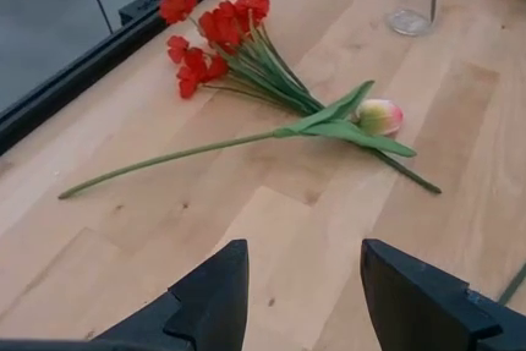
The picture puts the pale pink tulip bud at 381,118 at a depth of 33 cm.
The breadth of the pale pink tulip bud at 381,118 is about 4 cm.
